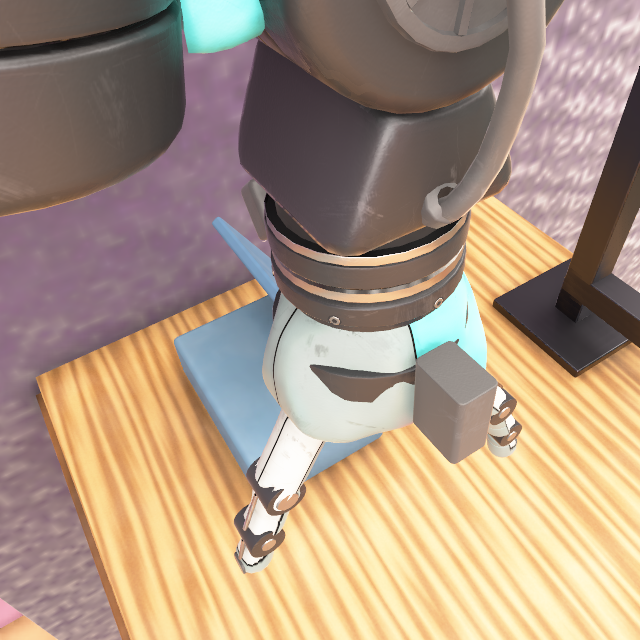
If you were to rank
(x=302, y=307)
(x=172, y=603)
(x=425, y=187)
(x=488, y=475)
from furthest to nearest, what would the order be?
1. (x=488, y=475)
2. (x=172, y=603)
3. (x=302, y=307)
4. (x=425, y=187)

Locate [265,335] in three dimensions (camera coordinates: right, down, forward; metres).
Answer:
(-0.053, 0.015, 0.580)

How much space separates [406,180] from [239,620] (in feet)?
1.407

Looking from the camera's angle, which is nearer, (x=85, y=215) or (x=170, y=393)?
(x=85, y=215)

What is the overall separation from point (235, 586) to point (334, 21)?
0.468 meters

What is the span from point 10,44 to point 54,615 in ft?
3.544

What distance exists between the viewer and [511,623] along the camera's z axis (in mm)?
450

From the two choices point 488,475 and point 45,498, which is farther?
point 45,498

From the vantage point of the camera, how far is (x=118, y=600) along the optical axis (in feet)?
1.559

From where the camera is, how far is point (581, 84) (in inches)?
32.11

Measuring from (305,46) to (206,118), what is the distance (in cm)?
48.1

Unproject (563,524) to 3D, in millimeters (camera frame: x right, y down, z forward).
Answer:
(203, 170, 498)

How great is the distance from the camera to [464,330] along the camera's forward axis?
191 millimetres

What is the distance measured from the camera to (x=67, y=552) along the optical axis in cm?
86.1

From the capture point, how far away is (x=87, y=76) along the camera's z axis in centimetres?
8.3

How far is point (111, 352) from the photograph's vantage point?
0.648 m

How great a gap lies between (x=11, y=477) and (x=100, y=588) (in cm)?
36.8

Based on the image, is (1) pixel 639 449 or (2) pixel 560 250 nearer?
(1) pixel 639 449

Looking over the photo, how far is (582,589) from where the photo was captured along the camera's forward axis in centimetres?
46.3

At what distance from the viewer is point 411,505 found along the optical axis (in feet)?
1.692

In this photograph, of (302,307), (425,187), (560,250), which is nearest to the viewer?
(425,187)

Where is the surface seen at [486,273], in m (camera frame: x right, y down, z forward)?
(0.195, -0.054, 0.700)

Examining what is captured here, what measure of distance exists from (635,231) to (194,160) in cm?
100.0
